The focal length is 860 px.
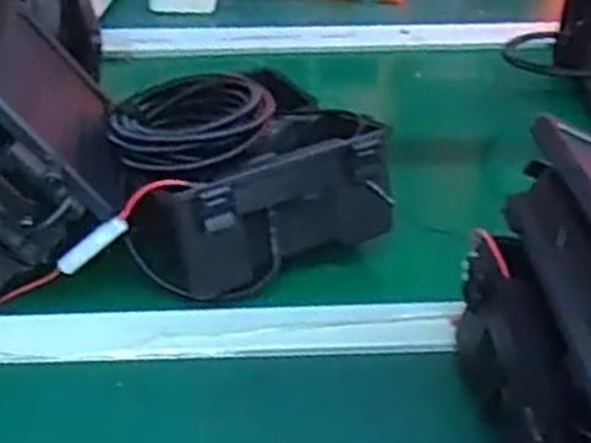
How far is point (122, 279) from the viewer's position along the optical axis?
0.636 m

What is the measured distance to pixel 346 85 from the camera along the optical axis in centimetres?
105.2

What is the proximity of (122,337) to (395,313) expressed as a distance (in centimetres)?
18.4

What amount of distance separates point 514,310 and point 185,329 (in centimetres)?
21.8

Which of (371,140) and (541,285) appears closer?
(541,285)

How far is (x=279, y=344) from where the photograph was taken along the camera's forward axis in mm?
563

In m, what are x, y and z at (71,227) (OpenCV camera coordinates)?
(-0.152, 0.004, 0.573)

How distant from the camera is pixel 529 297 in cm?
45.8

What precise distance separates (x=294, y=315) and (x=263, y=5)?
523 millimetres

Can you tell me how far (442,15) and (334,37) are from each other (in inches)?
8.25

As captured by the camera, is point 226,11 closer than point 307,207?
No

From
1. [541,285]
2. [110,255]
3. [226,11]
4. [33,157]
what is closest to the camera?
[541,285]

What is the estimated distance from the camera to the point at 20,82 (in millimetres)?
558

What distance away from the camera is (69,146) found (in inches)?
22.79

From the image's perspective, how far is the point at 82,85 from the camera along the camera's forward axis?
0.652 m

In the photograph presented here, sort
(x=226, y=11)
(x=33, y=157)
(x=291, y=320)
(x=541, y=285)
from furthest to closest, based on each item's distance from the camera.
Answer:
(x=226, y=11) > (x=291, y=320) > (x=33, y=157) > (x=541, y=285)

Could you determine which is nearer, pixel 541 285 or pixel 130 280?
pixel 541 285

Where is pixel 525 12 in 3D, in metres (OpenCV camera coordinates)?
(0.277, -0.252, 1.061)

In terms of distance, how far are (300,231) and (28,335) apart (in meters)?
0.199

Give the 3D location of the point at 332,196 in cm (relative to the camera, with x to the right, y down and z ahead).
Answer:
(2.5, -1.7, 59.9)

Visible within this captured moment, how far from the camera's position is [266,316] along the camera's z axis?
0.570 m

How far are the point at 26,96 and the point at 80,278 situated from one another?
142mm

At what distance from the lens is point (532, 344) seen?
0.449 m
